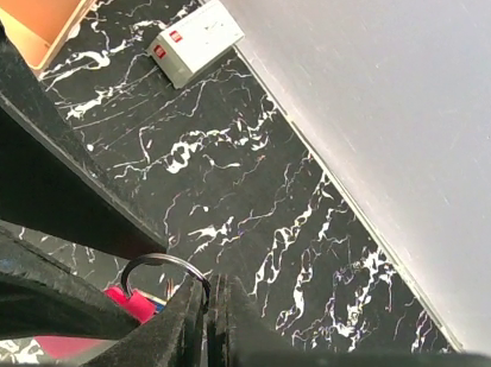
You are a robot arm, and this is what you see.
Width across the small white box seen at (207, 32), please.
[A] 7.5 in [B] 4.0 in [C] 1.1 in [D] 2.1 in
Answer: D
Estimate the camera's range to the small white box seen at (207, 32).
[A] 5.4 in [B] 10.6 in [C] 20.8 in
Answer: C
